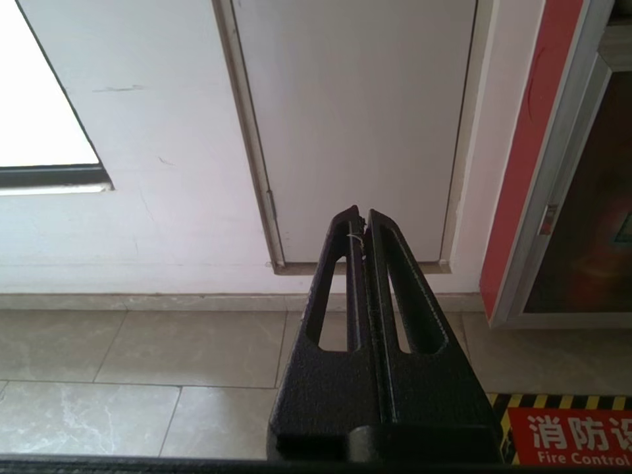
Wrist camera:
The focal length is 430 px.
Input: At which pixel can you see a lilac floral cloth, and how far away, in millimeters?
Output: I don't see a lilac floral cloth.
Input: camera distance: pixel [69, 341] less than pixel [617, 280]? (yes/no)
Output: No
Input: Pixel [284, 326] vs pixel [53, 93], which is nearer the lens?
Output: When pixel [284, 326] and pixel [53, 93] are compared by distance to the camera, the closer is pixel [53, 93].
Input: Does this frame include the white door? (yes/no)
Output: Yes
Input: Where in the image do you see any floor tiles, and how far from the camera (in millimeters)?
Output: [100, 395], 1371 mm
